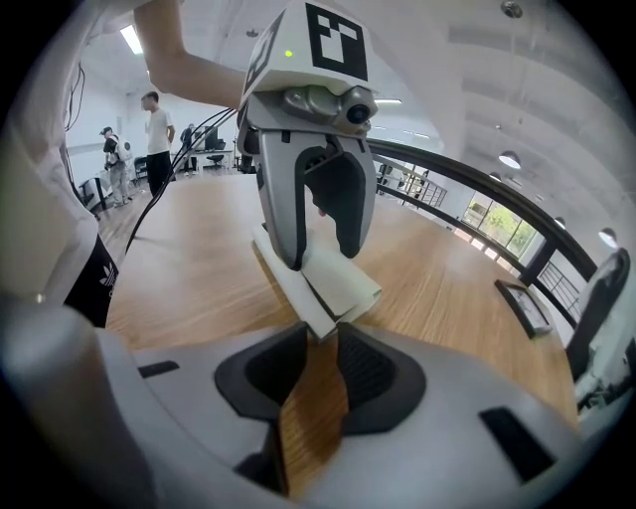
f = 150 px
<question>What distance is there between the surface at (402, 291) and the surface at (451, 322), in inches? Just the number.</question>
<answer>3.0</answer>
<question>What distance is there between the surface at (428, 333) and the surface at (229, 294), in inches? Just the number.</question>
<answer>8.1</answer>
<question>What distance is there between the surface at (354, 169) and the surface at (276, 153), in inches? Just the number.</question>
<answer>3.0</answer>
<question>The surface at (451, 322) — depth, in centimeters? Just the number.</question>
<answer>14.0</answer>
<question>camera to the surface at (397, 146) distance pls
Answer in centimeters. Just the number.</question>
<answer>61.6</answer>
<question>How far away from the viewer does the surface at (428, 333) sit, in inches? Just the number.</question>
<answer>5.0</answer>
